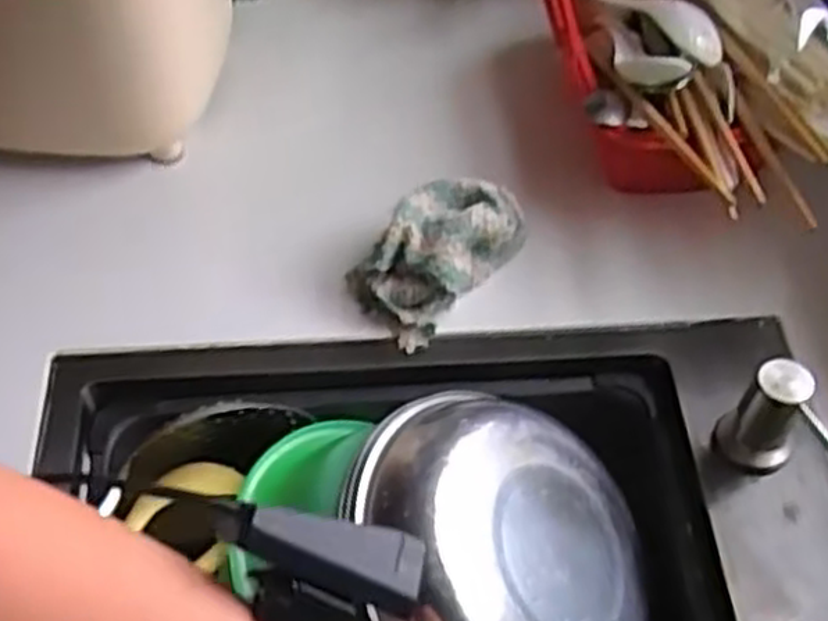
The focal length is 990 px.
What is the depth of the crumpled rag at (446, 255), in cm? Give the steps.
Edge pixels: (499, 185), (372, 315)
Actual size ≈ 11.4 cm
Size in pixels = sqrt((499 - 372)^2 + (315 - 185)^2) = 182 px
Depth = focal length * actual size / size in pixels = 990 * 11.4 / 182 = 62.0 cm
